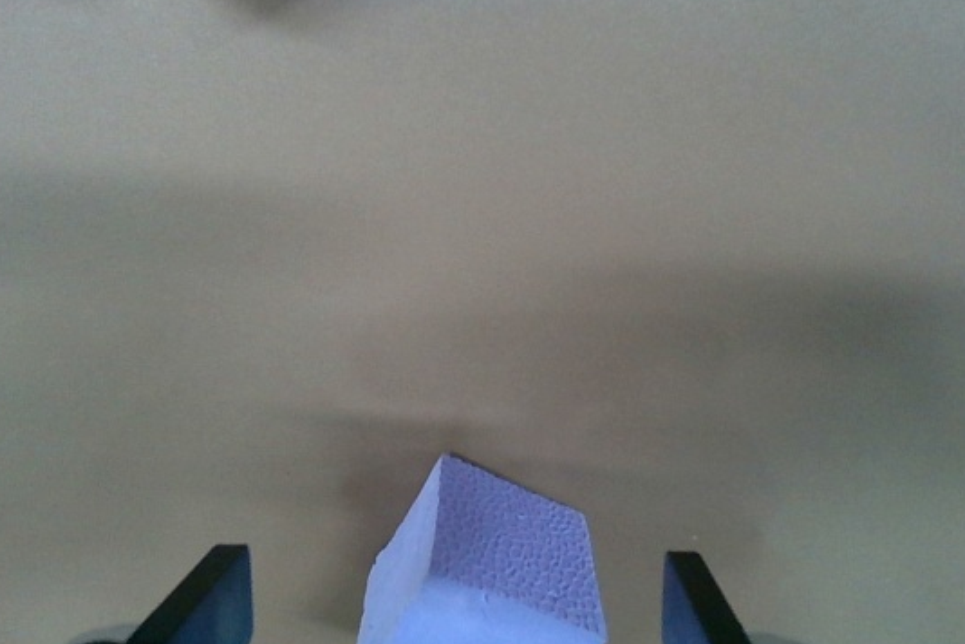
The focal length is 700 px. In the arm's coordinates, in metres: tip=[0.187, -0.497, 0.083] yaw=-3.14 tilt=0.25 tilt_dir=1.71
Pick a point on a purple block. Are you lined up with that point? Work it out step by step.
Purple block: at (483, 625)
Spot straight below the gripper: (464, 412)
Error right in the image ≈ 0.006 m
Error up in the image ≈ -0.022 m
Image right, in the arm's axes = (cos(yaw), sin(yaw)) = (cos(-3.14), sin(-3.14)) = (-1.000, -0.002)
Image up, in the arm's axes = (-sin(yaw), cos(yaw)) = (0.002, -1.000)
Move = error right · image right + error up · image up = 0.006 · (-1.000, -0.002) + (-0.022) · (0.002, -1.000) = (-0.006, 0.022) m
New position = tip + move = (0.187, -0.497) + (-0.006, 0.022) = (0.181, -0.475) m
Length of the move = √((-0.006)² + 0.022²) = 0.023 m
Lined up (within 0.02 m)? 0.023 ≥ 0.02, so no
